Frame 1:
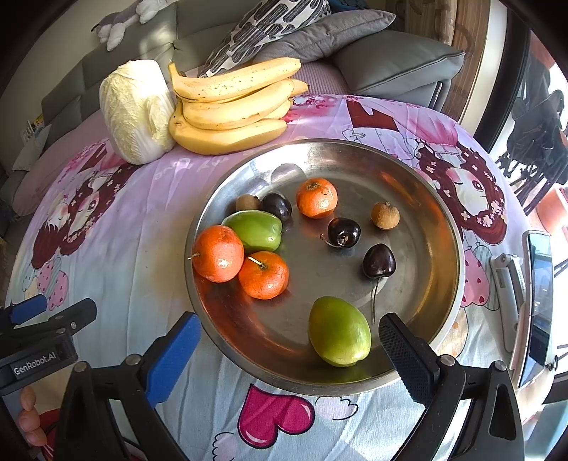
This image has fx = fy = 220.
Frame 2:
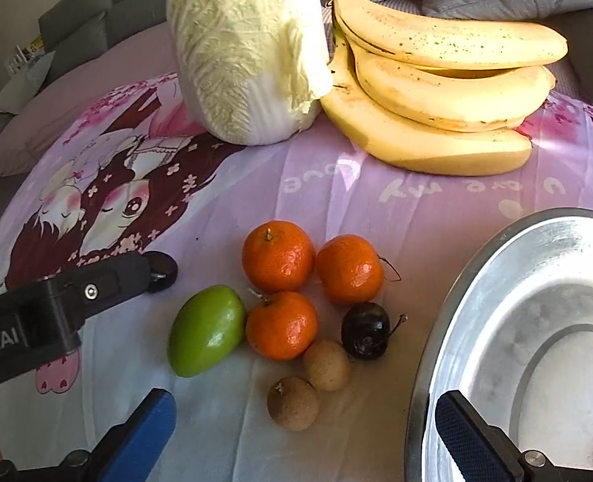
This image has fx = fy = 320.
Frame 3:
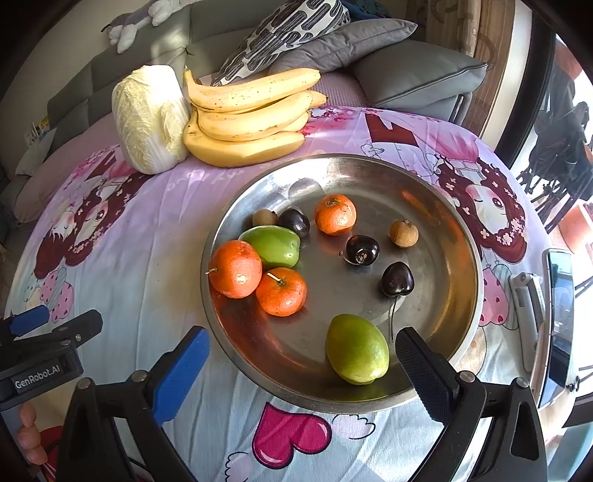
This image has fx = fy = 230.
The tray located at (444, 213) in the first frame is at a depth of 6.4 inches.
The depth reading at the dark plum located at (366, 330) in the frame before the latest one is 5.5 inches.
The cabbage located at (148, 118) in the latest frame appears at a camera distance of 7.5 inches.
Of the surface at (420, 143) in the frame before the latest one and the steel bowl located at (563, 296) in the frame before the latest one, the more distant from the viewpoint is the surface at (420, 143) in the frame before the latest one.
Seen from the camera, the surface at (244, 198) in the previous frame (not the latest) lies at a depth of 8.9 inches.
